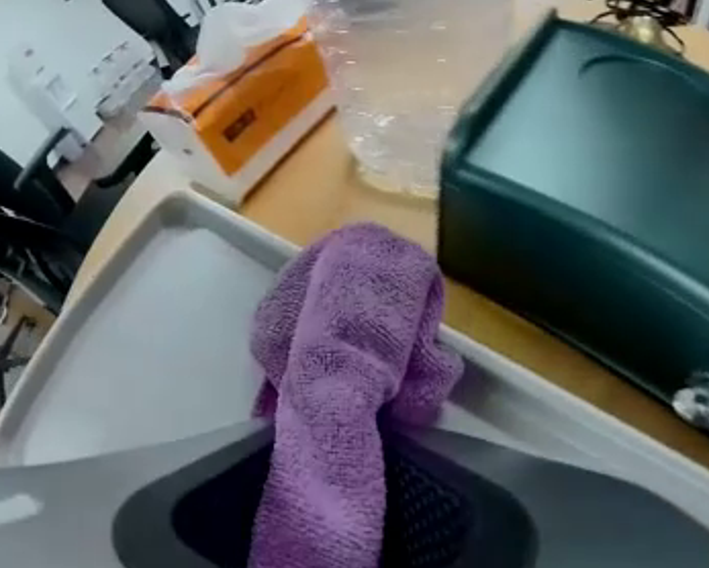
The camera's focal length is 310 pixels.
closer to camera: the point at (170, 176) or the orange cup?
orange cup not visible
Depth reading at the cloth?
3.7 in
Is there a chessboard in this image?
no
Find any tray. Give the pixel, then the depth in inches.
(146, 350), 6.5 in
